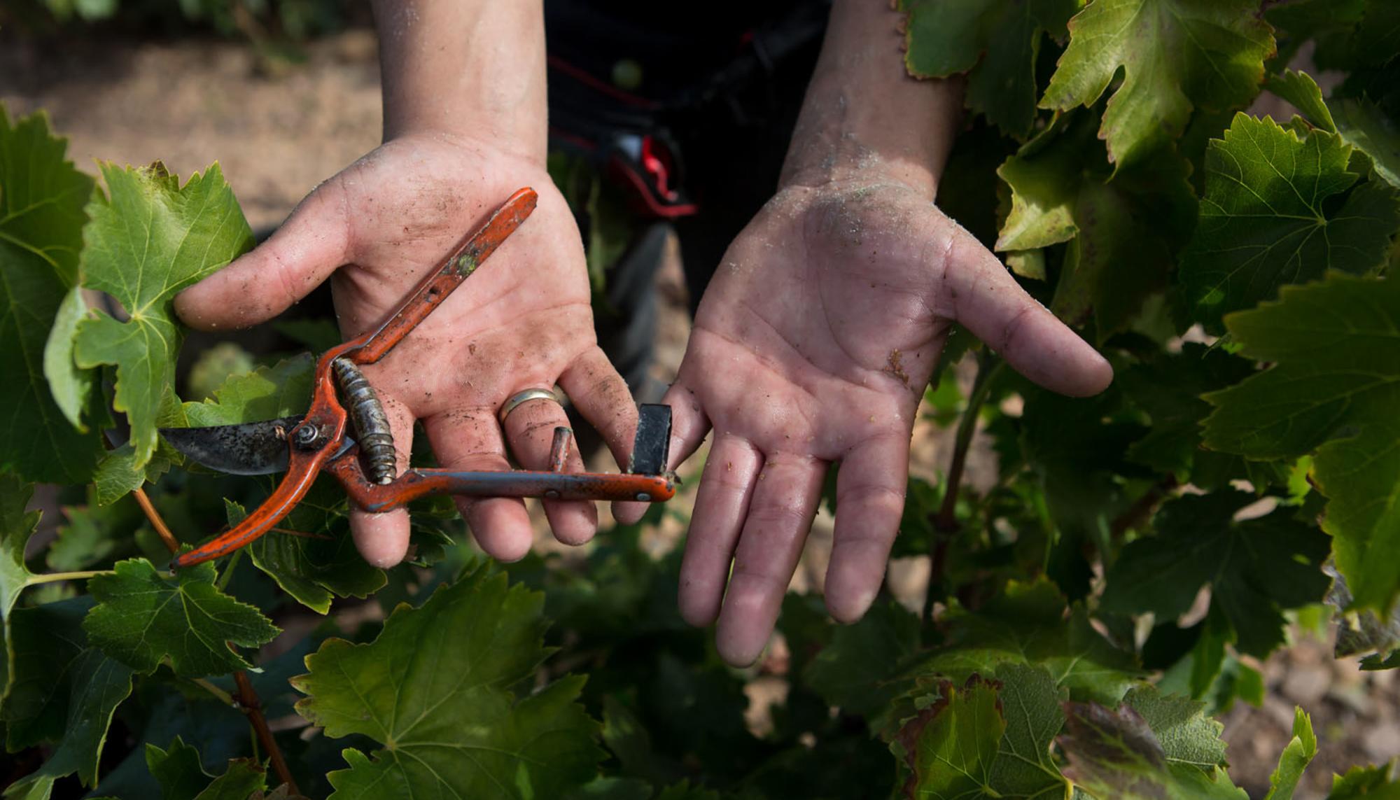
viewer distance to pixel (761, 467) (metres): 0.612
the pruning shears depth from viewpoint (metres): 0.570
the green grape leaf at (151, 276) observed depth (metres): 0.536
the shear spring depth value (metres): 0.571
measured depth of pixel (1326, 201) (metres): 0.549
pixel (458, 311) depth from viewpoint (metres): 0.647
